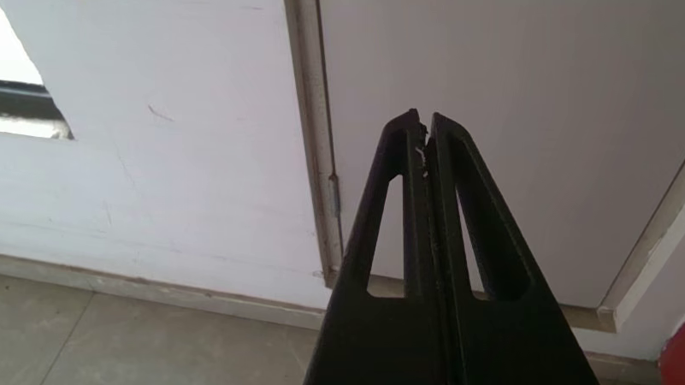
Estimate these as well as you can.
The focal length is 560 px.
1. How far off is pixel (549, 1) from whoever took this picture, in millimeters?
It's 588 mm away.
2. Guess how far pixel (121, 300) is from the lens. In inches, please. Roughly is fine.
Its depth is about 52 in.
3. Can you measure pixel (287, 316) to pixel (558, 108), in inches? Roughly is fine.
I get 30 in.
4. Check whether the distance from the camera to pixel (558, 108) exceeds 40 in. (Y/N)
N
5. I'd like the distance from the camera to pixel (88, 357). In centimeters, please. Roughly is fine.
Depth: 124 cm.
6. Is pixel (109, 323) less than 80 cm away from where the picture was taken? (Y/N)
N
